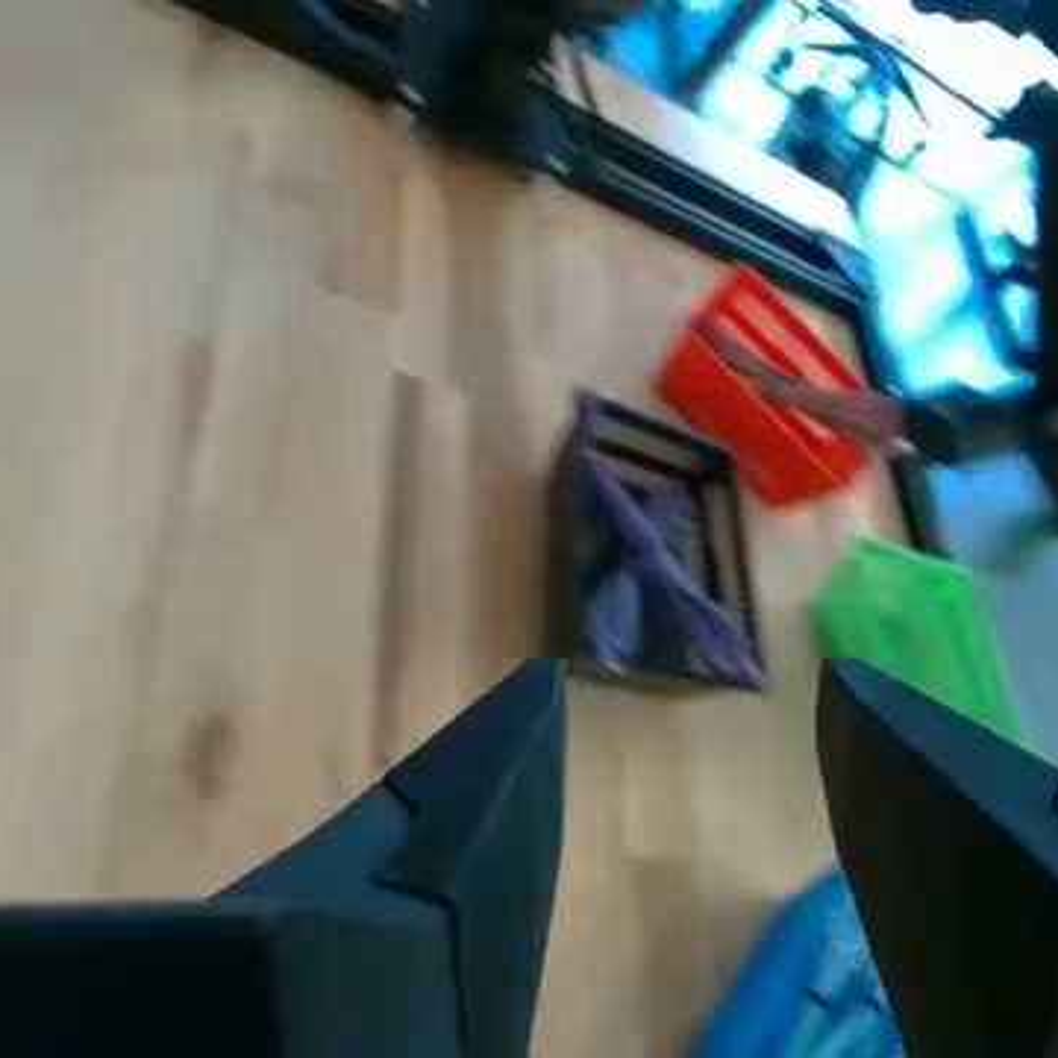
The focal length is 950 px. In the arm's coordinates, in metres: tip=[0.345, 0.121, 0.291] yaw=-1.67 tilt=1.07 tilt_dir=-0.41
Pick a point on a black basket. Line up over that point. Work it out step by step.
Black basket: at (650, 454)
Where the gripper would land: (203, 1034)
Error right in the image ≈ 0.167 m
Error up in the image ≈ 0.311 m
Image right, in the arm's axes = (cos(yaw), sin(yaw)) = (cos(-1.67), sin(-1.67)) = (-0.099, -0.995)
Image up, in the arm's axes = (-sin(yaw), cos(yaw)) = (0.995, -0.099)
Move = error right * image right + error up * image up = 0.167 * (-0.099, -0.995) + 0.311 * (0.995, -0.099) = (0.293, -0.197) m
Goal = tip + move = (0.345, 0.121) + (0.293, -0.197) = (0.638, -0.076) m
Length of the move = sqrt(0.293^2 + (-0.197)^2) = 0.353 m
Lined up before moving (within 0.02 m)? 0.353 >= 0.02, so no
